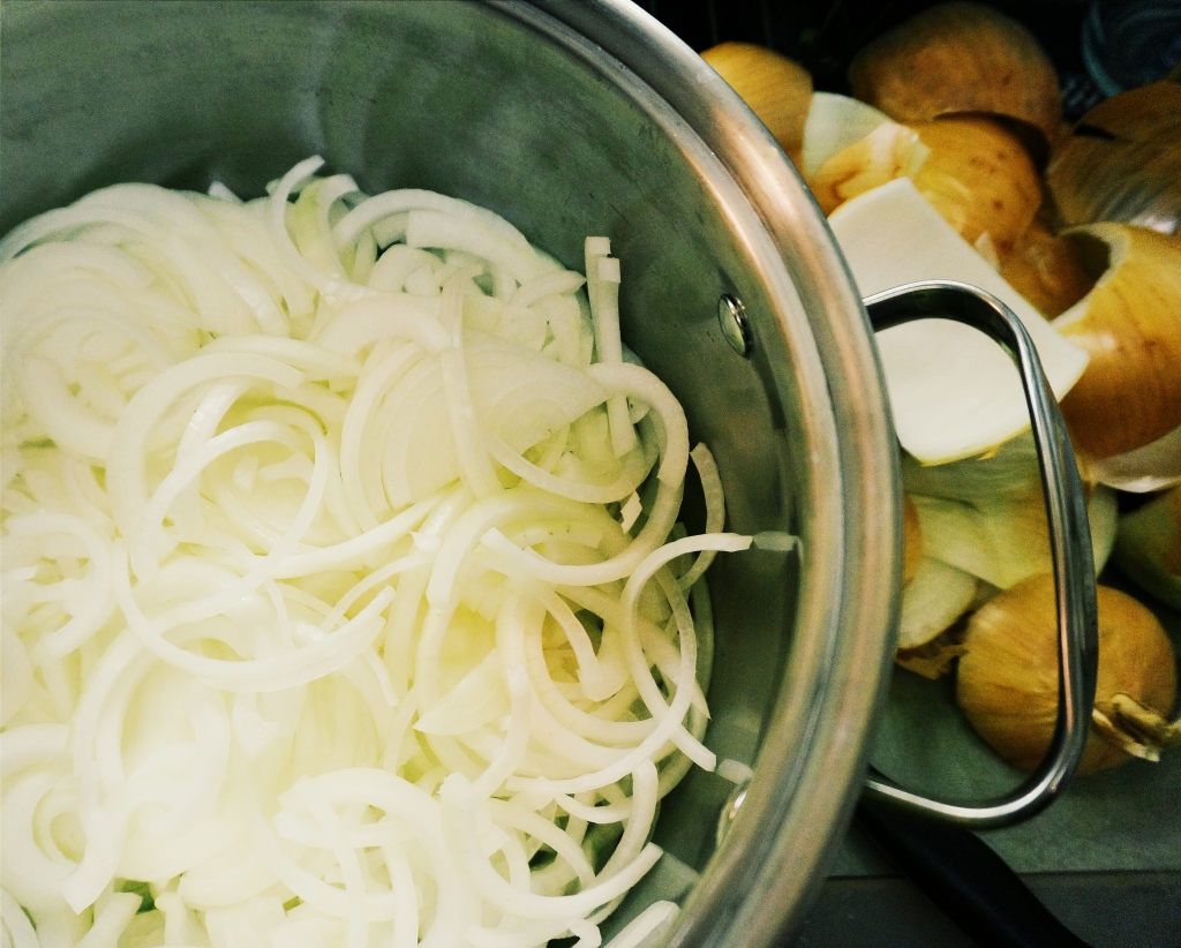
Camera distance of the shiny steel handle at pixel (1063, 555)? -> 21 centimeters from the camera.
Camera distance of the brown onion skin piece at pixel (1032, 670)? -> 27 centimeters from the camera.
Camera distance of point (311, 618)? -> 24 centimeters from the camera.
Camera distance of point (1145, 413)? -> 27 centimeters from the camera.
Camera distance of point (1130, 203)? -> 31 centimeters from the camera.
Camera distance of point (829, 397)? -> 20 centimeters from the camera.
